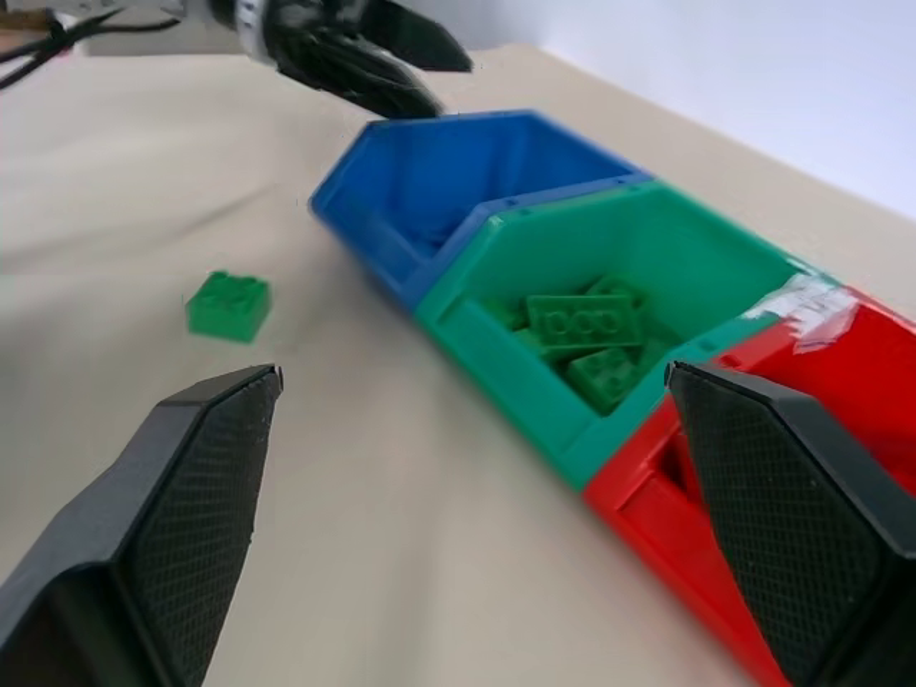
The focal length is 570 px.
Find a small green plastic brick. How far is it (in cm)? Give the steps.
Location: (231, 307)
Edge pixels: (192, 299), (266, 313)
Size in the image = √((266 - 192)² + (313 - 299)²) = 75 px
Physical size ≈ 3.7 cm
Distance = focal length · physical size / size in the image = 570 · 3.7 / 75 = 28.1 cm
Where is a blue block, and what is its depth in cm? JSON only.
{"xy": [411, 192], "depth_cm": 37.4}
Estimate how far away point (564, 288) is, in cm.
33.4
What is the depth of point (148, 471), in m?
0.063
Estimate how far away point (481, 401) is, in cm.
28.4
